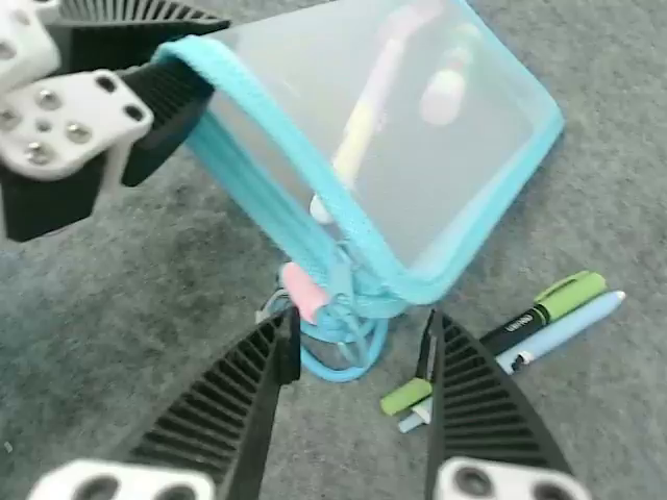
the green-capped marker at (552,297) camera depth (cm):
25
direct distance the green-capped marker at (552,297)–point (30,292) (cm):
27
camera range to the light blue pen at (563,328) (cm):
25
line length the pink tag at (303,286) to the light blue pen at (563,328) (cm):
15
distance from camera to the pink tag at (303,286) (cm):
20
